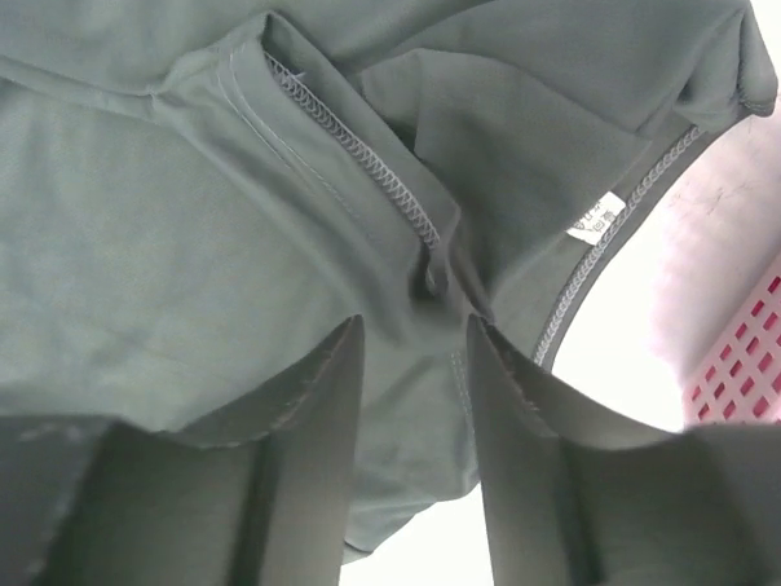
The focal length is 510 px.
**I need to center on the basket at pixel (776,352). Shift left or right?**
Right.

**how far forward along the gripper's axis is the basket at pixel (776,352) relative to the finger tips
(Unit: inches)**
Approximately 0.2 inches.

